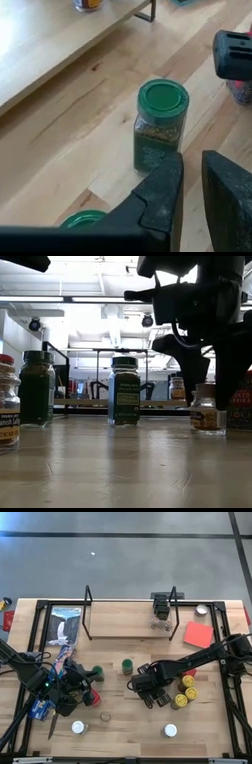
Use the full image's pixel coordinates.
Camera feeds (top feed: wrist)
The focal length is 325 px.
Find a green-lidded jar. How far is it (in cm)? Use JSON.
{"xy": [161, 123], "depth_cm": 27.7}
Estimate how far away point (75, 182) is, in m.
0.338
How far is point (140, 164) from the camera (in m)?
0.338
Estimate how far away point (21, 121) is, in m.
0.385
